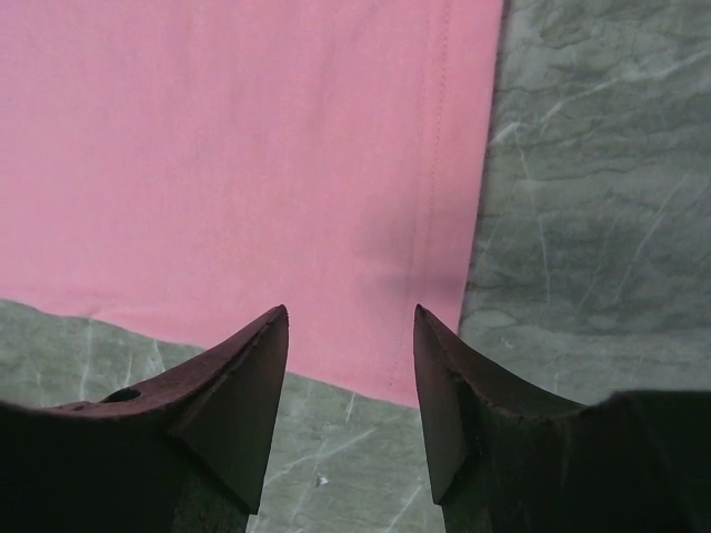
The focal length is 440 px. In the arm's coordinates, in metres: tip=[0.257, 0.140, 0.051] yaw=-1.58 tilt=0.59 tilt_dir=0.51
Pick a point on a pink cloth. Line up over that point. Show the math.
Pink cloth: pixel (216, 161)
Going straight down, the gripper lands at: (382, 274)
Error right in the picture ~ -0.074 m
Error up in the picture ~ 0.044 m
Picture right, in the arm's axes = (cos(yaw), sin(yaw)) = (cos(-1.58), sin(-1.58)) = (-0.009, -1.000)
Picture up, in the arm's axes = (-sin(yaw), cos(yaw)) = (1.000, -0.009)
Move = error right * picture right + error up * picture up = -0.074 * (-0.009, -1.000) + 0.044 * (1.000, -0.009) = (0.045, 0.074) m
Target = tip + move = (0.257, 0.140) + (0.045, 0.074) = (0.302, 0.214) m
Length of the move = sqrt(0.045**2 + 0.074**2) = 0.087 m
Lined up before the move (within 0.02 m)? 0.087 >= 0.02, so no
